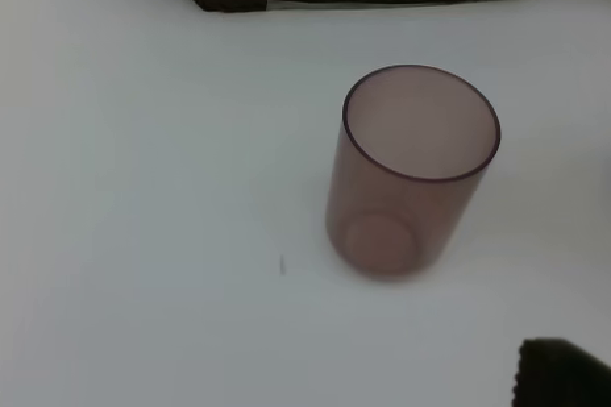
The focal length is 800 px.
I'm wondering whether the mauve cup seen at (422,133) is less wide than 5 centimetres.
Answer: No
Where along the depth axis is the mauve cup seen at (422,133), counting from the camera? Don't use digits.
Answer: Thirty-nine centimetres
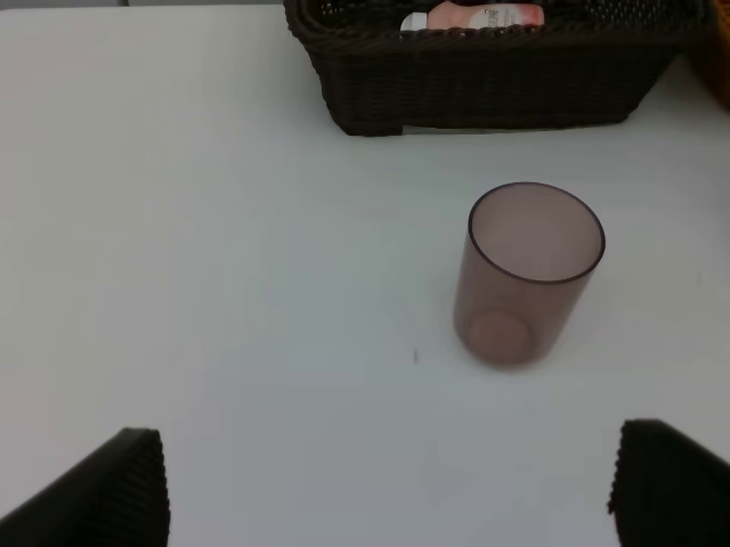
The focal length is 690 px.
Where along the depth axis is the mauve cup seen at (536,239), counting from the camera? Don't use digits.
Answer: Thirty-nine centimetres
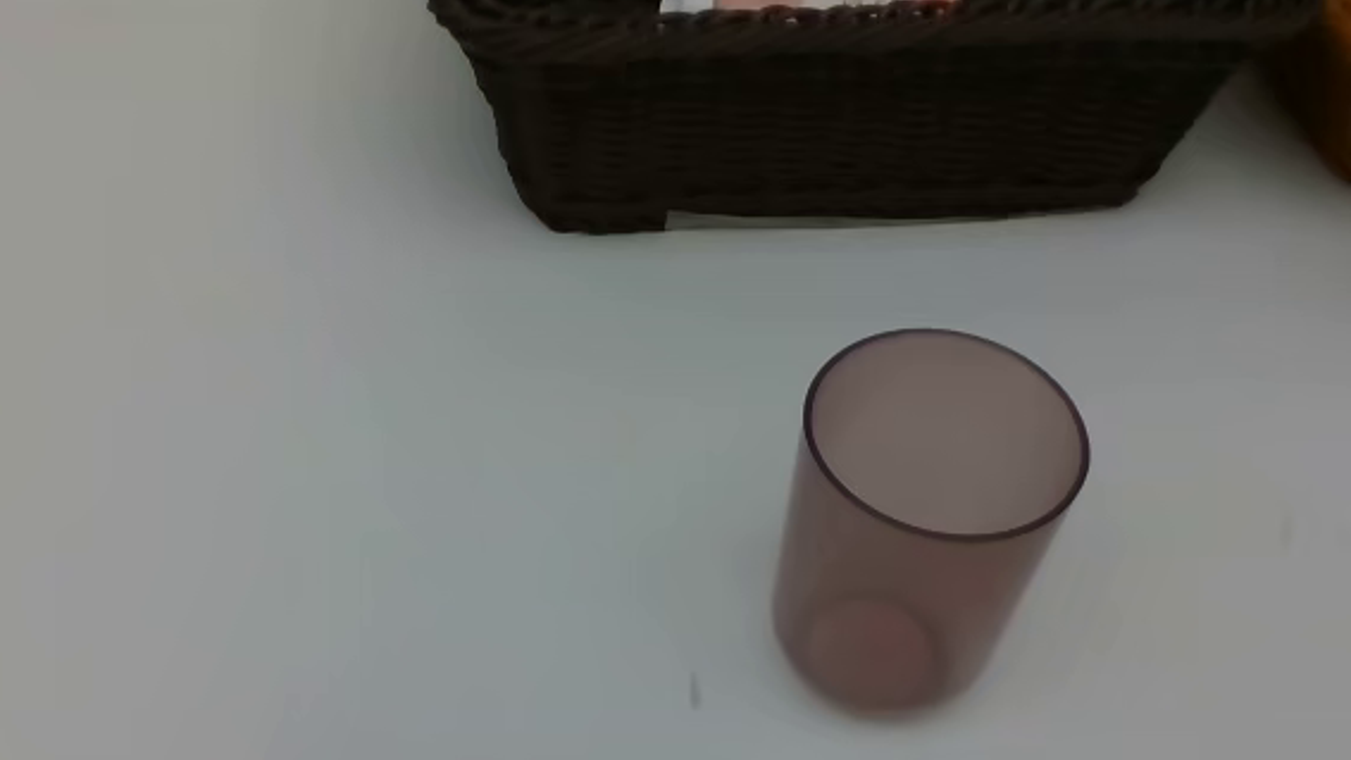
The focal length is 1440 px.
Where along the depth axis is the mauve cup seen at (947,453), counting from the camera? Don't use digits.
Answer: Thirty-nine centimetres
